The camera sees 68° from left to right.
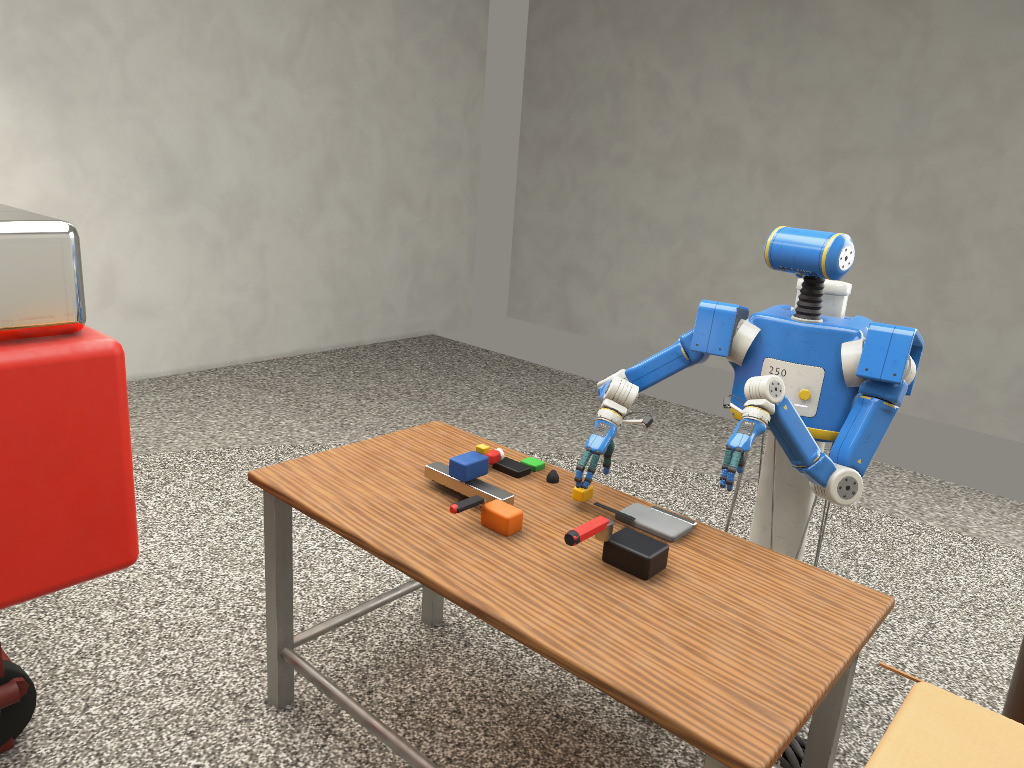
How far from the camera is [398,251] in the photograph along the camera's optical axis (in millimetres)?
6461

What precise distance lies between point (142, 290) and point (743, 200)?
4542mm

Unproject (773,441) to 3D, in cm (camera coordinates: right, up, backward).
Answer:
(77.3, -17.0, -223.1)

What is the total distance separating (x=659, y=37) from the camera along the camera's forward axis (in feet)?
20.92

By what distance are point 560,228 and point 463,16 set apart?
207.5 centimetres

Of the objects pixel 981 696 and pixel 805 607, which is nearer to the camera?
pixel 805 607

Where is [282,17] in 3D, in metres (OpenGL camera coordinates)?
(-1.581, 2.525, -5.200)

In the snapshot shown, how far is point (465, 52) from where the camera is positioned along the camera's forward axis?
21.311 feet

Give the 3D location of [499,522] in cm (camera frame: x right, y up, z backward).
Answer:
(-2.9, -32.5, -176.8)

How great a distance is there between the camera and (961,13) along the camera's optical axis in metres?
4.95

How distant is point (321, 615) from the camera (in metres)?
2.64

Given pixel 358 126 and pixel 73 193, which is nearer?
pixel 73 193

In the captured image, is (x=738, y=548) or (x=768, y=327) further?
(x=768, y=327)

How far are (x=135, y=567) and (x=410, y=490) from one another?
1.50m

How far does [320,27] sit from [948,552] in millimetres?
5141

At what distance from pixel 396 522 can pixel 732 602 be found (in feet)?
2.56

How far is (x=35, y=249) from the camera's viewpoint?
4.302 feet

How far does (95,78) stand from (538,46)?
162.40 inches

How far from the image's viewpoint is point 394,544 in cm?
169.8

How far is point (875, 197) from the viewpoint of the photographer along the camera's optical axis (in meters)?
5.47

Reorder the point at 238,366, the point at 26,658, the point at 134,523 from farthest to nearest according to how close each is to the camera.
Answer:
the point at 238,366 → the point at 26,658 → the point at 134,523

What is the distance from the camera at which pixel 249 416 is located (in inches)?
178.09

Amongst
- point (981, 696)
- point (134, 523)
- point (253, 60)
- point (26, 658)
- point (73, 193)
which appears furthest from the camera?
point (253, 60)
